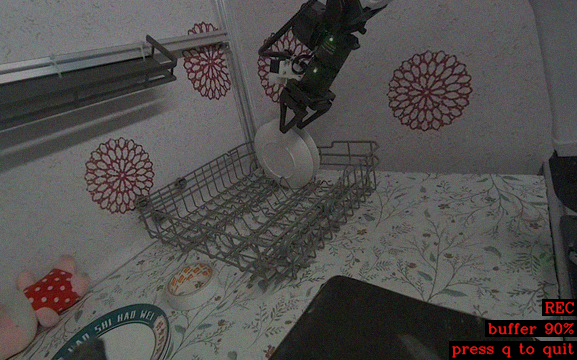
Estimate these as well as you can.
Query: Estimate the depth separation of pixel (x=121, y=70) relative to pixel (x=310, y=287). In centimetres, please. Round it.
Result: 10 centimeters.
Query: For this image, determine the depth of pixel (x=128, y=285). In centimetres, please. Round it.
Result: 57 centimeters.
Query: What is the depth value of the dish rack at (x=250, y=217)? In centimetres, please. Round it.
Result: 72 centimeters.
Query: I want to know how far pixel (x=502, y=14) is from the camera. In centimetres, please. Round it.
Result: 62 centimeters.
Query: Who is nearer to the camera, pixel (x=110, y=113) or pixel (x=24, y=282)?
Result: Pixel (x=24, y=282).
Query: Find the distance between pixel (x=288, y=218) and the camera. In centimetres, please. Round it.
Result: 68 centimeters.
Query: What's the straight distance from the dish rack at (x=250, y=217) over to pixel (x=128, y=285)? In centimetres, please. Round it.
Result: 29 centimeters.
